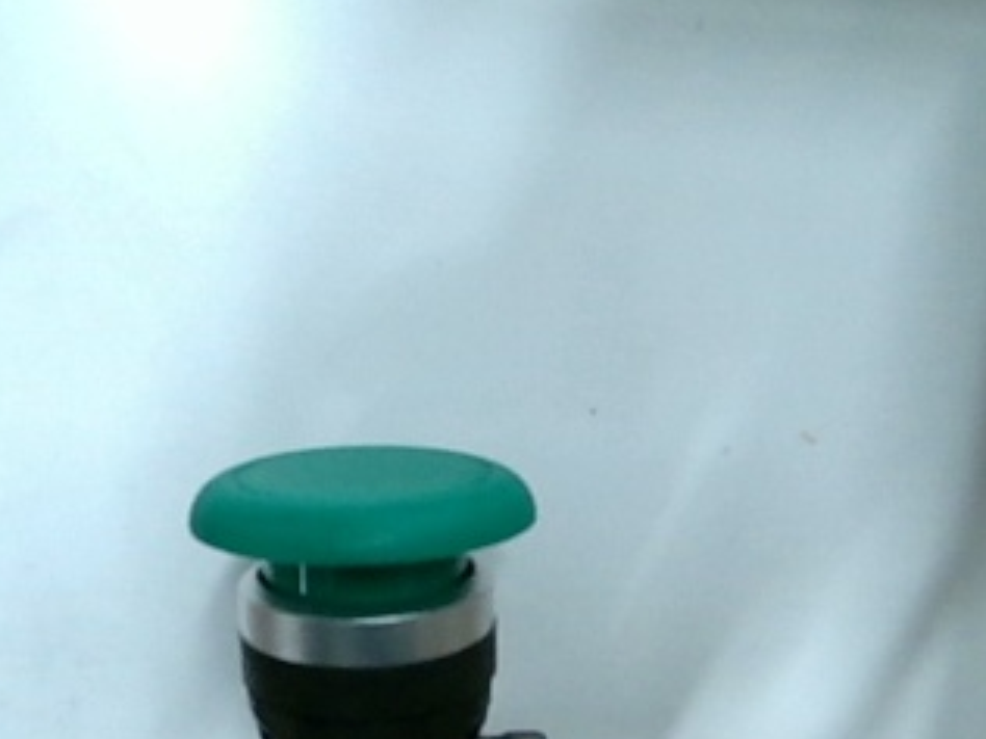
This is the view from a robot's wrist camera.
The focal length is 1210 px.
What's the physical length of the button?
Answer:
0.040 metres.
